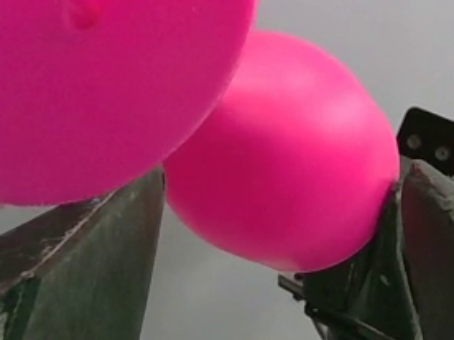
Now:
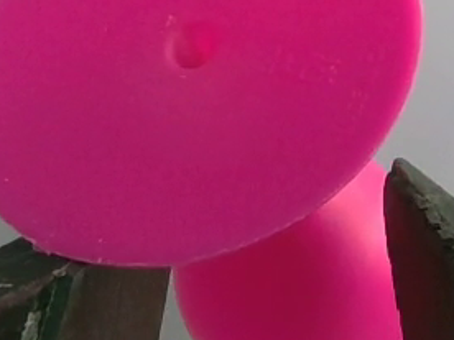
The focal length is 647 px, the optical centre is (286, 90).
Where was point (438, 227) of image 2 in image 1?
on the gripper
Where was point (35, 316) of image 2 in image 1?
on the gripper
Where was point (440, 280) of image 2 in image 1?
on the gripper
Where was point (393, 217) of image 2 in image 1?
on the gripper
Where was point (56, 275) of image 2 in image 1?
on the gripper
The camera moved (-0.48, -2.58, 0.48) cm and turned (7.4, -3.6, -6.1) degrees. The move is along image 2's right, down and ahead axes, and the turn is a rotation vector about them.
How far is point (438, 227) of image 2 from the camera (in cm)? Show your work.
In image 1: it moves with the camera, so can't triangulate
Estimated depth: about 10.0 cm
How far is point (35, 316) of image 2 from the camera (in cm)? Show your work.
In image 1: it moves with the camera, so can't triangulate
Estimated depth: about 7.0 cm
